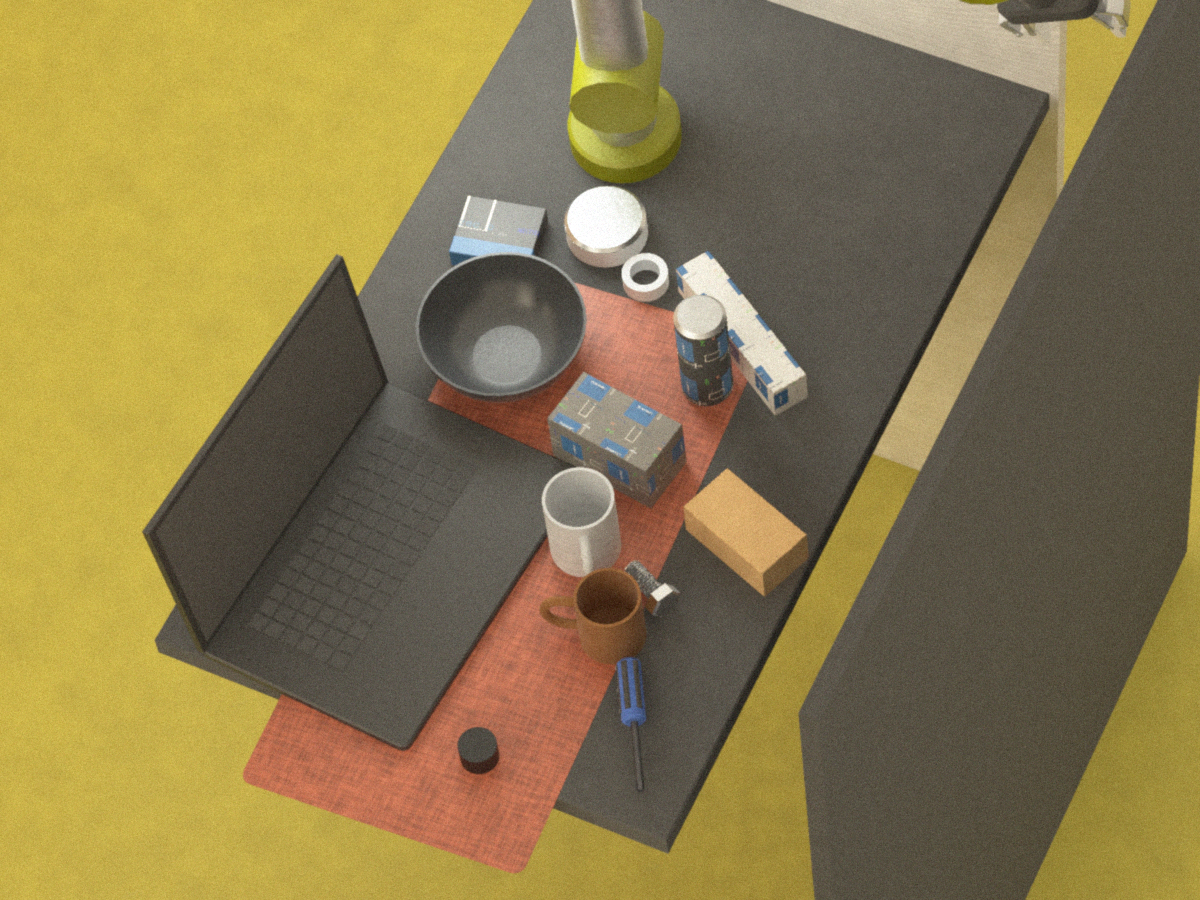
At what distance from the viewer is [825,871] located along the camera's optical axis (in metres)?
3.959

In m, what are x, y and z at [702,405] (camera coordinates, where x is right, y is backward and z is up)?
(0.104, -4.341, 0.045)

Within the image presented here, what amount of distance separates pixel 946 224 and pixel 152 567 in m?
1.329

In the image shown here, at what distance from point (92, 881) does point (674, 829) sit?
1.212 meters

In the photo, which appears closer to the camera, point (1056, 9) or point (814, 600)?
point (1056, 9)

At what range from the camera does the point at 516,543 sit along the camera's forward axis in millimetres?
4267

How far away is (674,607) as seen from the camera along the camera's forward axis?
13.865 feet

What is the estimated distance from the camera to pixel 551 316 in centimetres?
440.2

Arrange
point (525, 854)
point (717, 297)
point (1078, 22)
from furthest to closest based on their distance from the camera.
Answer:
1. point (1078, 22)
2. point (717, 297)
3. point (525, 854)

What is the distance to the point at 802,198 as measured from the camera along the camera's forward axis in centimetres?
447.3

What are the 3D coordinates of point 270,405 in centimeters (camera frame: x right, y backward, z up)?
(-32.2, -417.8, 4.3)

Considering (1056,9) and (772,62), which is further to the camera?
(772,62)

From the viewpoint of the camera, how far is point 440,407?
4359 millimetres

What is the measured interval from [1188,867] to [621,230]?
3.709 feet

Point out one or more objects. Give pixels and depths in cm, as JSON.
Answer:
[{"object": "box", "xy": [747, 336], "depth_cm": 433.6}, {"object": "can", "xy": [606, 226], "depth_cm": 443.2}]

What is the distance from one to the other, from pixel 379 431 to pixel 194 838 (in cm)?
94.9

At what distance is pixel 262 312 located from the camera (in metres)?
5.512

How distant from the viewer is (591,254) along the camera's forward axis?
14.521 ft
